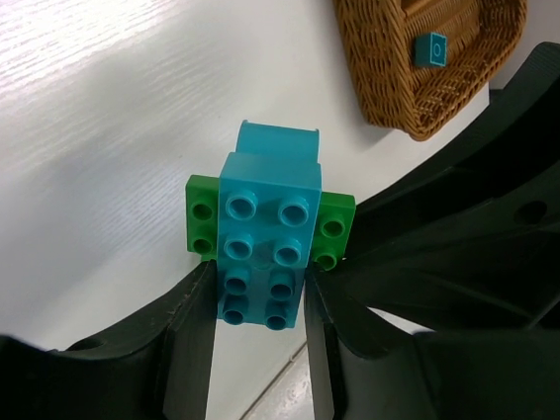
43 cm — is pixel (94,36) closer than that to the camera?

Yes

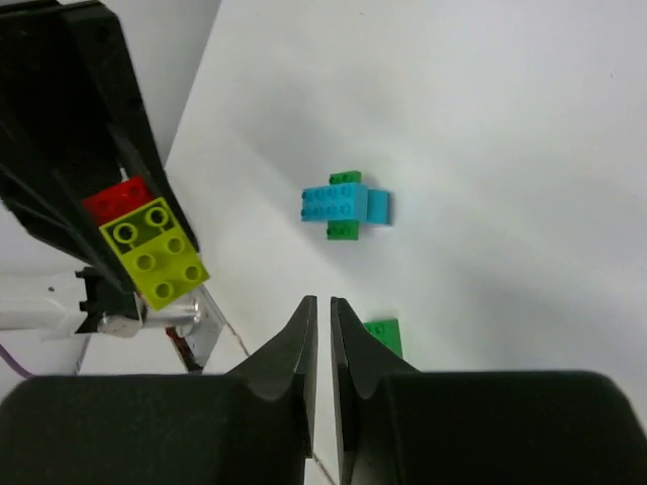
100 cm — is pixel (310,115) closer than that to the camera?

Yes

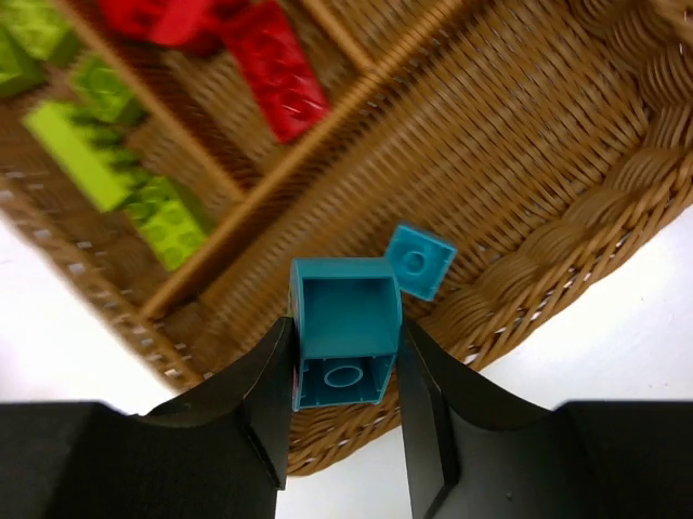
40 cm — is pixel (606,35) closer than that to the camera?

Yes

